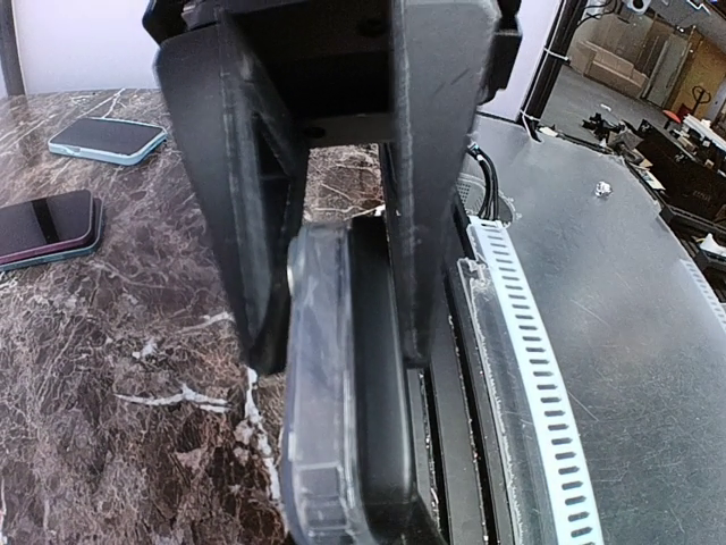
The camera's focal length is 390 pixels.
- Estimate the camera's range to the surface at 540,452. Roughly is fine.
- Close to 22 centimeters.
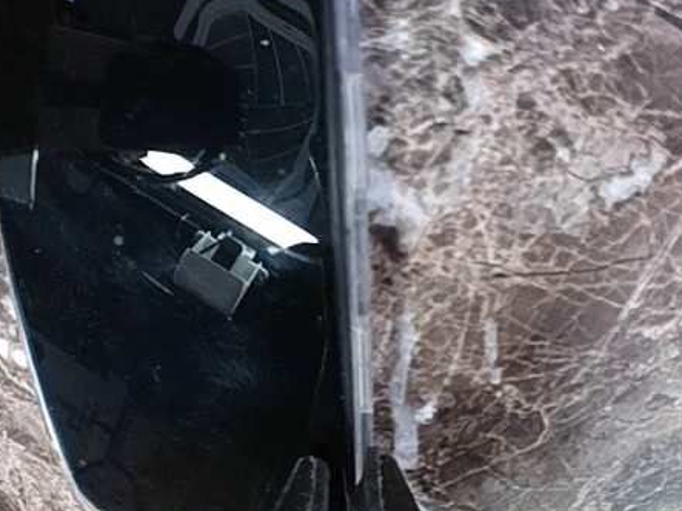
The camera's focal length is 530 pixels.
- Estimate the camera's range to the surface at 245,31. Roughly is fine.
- Close to 8 centimeters.
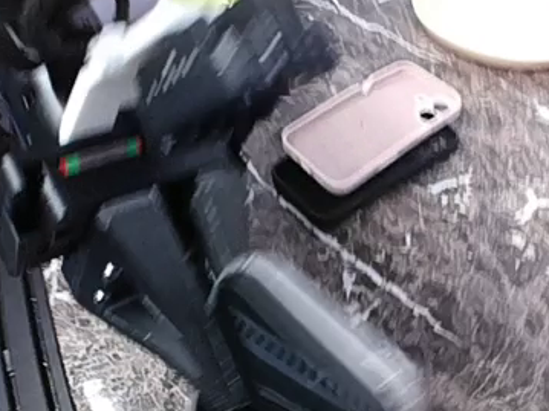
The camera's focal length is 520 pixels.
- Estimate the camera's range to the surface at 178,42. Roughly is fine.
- Close to 12 centimeters.
